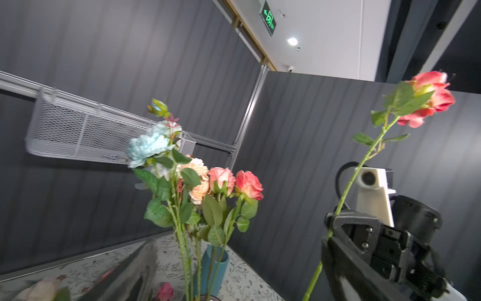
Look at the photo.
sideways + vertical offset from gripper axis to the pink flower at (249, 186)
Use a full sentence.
The alignment correction needed for the pink flower at (249, 186) in the end effector's frame is 2.2 cm right and 16.4 cm down.

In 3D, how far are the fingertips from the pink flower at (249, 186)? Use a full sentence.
The gap from the gripper tips to the pink flower at (249, 186) is around 30.7 cm.

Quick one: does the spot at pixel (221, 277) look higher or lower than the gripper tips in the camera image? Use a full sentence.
In the camera image, the spot at pixel (221, 277) appears lower than the gripper tips.

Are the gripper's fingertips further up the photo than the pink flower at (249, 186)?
No.

